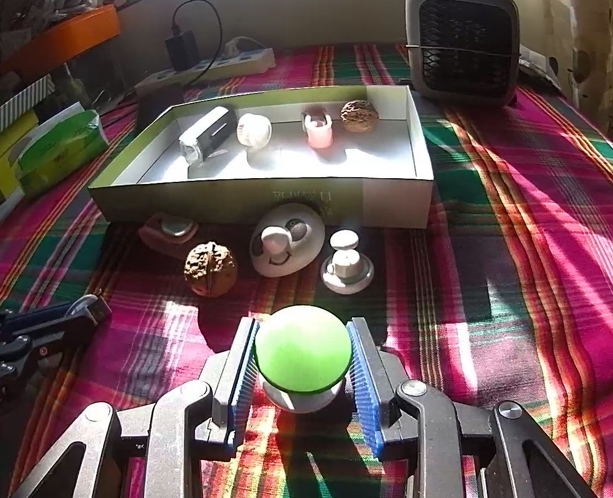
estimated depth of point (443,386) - 122 millimetres
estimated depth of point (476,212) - 188 millimetres
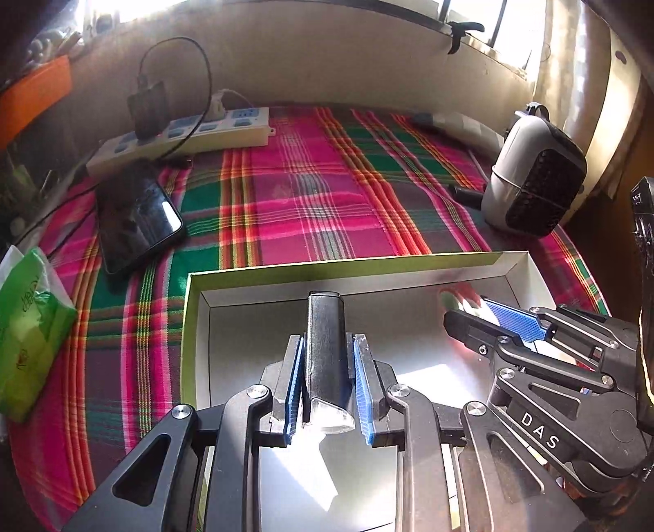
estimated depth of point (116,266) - 139 millimetres
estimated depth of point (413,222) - 209 millimetres
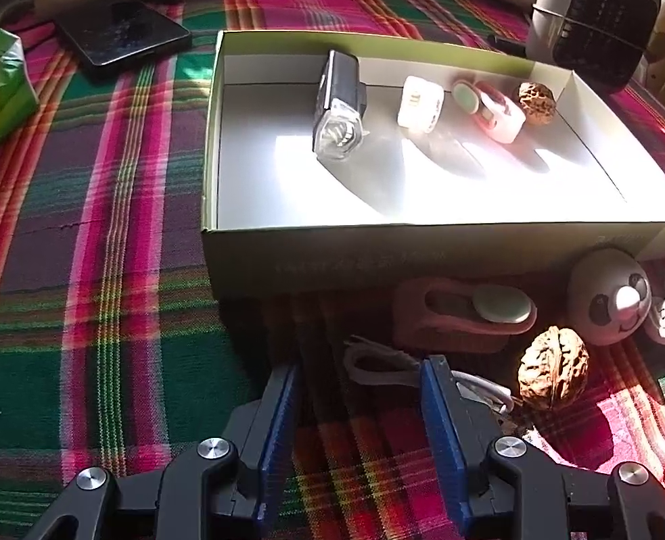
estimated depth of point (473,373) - 140 millimetres
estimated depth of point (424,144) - 210 millimetres
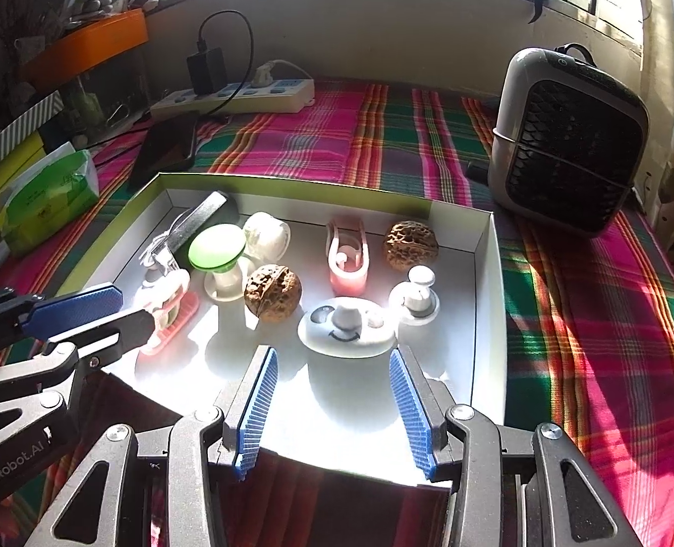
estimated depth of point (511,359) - 145 millimetres
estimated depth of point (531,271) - 182 millimetres
